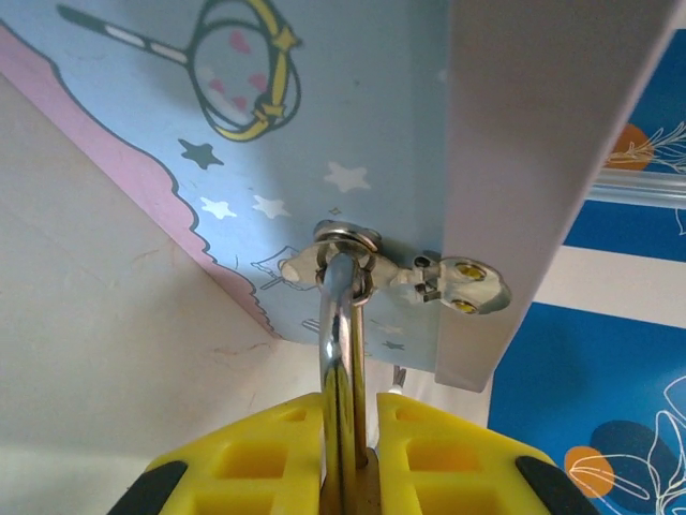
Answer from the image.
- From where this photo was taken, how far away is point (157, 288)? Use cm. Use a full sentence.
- Point (157, 288) lies at roughly 9.1cm from the camera.
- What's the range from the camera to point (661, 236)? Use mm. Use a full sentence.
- Point (661, 236) has a depth from the camera of 685mm.
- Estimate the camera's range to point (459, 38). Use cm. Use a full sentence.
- Measured from the camera, point (459, 38) is 3.8cm away.
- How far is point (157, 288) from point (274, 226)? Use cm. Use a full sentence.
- The straight-line distance between point (157, 288) and point (274, 226) is 3.4cm.
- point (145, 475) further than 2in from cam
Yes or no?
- Yes.
